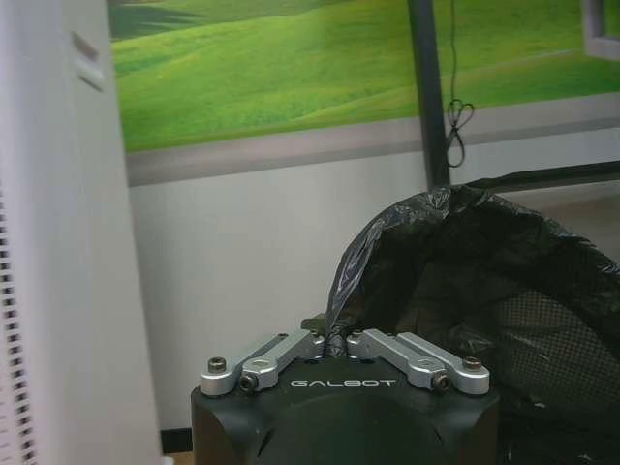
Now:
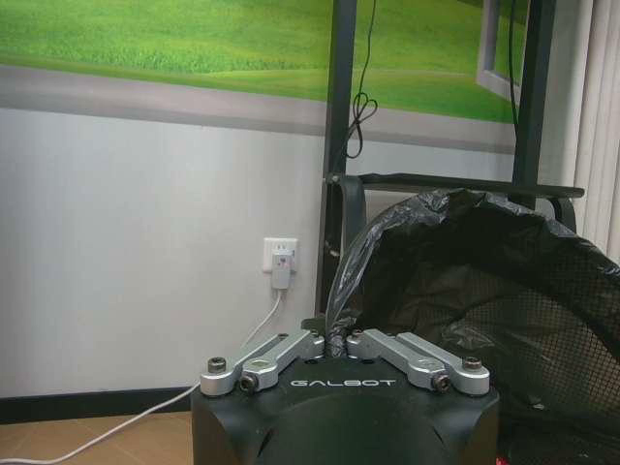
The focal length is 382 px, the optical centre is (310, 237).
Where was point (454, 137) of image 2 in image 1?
[570, 119]
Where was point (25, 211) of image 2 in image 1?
[170, 267]
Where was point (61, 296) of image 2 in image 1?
[206, 338]
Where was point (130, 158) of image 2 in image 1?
[246, 207]
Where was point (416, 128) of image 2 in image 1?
[521, 120]
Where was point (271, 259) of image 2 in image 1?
hidden
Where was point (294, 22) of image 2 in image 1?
[373, 49]
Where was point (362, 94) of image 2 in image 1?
[456, 100]
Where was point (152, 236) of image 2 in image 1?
[274, 274]
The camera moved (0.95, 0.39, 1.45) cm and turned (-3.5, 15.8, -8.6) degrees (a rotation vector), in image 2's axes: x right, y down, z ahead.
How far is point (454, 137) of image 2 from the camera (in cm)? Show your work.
In image 1: (570, 119)
Lens distortion: small
With the camera's turn undone = (570, 119) rotated by (3.5, -15.8, 8.6) degrees = (454, 139)
Parallax in y = 139 - 137 = 2 px, too small to triangulate
Depth ≈ 102.7 cm
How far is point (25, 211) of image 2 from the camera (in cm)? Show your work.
In image 1: (170, 267)
Lens distortion: small
With the camera's turn undone = (170, 267) rotated by (3.5, -15.8, 8.6) degrees = (32, 213)
Parallax in x = 32 - 25 = 7 px, too small to triangulate
Depth ≈ 81.0 cm
